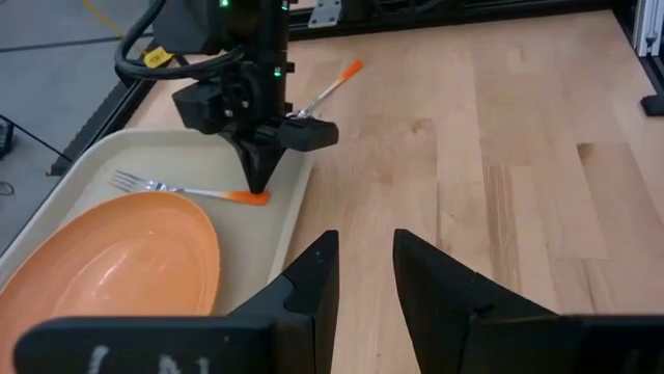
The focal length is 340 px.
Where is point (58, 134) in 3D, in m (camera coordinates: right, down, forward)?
(-1.803, -0.363, 2.167)

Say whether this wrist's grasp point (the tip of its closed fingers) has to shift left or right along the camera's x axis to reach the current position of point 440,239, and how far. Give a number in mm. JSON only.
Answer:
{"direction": "right", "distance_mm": 91}

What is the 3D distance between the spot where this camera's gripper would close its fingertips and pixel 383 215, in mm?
244

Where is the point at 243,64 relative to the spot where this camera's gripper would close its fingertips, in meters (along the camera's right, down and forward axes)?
(-0.091, -0.130, 0.186)

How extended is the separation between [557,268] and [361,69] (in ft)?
1.181

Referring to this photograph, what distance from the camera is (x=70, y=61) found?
9.016 ft

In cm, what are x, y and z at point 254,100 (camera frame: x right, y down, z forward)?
(-7.4, -8.3, 30.9)

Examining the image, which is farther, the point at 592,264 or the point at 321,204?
the point at 321,204

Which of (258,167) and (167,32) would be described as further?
(258,167)

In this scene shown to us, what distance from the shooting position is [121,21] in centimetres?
296.7

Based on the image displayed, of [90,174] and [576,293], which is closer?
[576,293]

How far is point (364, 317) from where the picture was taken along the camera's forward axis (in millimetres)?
295

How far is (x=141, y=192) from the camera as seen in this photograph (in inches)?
15.39

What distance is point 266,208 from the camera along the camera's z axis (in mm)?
385

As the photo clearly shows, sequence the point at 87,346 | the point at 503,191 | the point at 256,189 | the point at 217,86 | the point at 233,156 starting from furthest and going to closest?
the point at 233,156 > the point at 256,189 > the point at 503,191 > the point at 217,86 > the point at 87,346

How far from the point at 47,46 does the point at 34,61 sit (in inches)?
9.76

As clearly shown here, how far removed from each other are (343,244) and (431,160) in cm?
13.7

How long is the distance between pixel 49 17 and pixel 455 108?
4647mm

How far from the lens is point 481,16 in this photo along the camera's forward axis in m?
0.499

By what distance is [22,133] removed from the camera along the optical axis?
7.514 ft

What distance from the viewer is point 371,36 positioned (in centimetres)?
54.3

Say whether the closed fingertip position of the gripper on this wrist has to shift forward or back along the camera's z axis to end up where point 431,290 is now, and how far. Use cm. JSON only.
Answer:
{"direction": "back", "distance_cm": 3.6}

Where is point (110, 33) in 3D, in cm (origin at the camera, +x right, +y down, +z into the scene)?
(-194.9, -135.7, 288.5)

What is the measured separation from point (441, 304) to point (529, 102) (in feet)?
1.337

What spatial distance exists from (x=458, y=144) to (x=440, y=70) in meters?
0.139

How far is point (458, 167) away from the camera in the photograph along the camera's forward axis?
36.3 cm

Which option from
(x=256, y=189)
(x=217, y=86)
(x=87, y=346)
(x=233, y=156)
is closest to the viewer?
(x=87, y=346)
